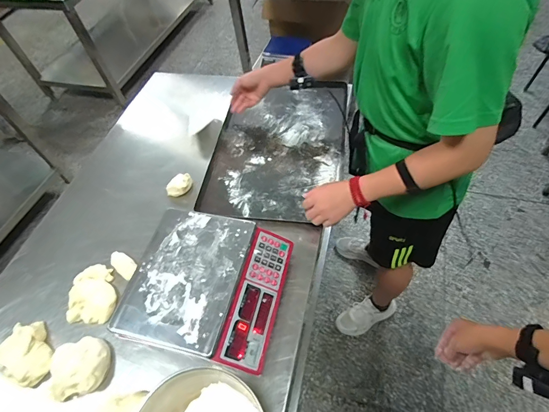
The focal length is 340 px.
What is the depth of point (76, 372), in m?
0.68
